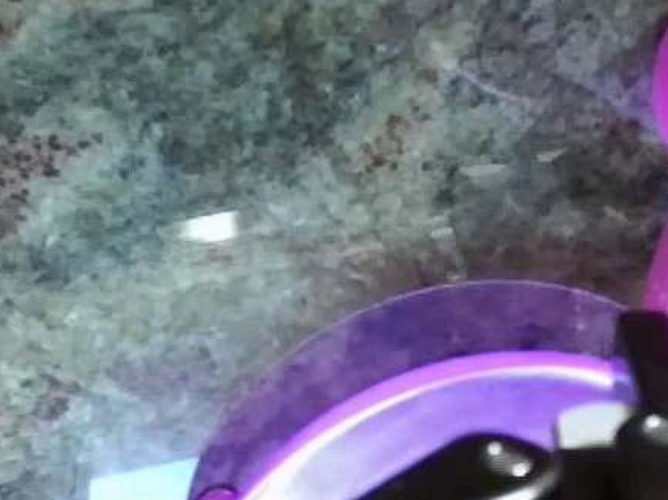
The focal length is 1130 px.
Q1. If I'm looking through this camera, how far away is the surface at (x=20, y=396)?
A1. Depth: 30.7 centimetres.

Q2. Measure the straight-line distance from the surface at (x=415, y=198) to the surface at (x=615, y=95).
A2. About 5.8 centimetres, straight-line.

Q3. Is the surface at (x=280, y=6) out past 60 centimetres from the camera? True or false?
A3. false

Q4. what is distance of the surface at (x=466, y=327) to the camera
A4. It's about 31.3 centimetres away.

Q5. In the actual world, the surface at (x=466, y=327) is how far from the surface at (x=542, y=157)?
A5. Roughly 5.4 centimetres in a straight line.

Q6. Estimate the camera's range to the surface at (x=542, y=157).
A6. Around 29.0 centimetres.

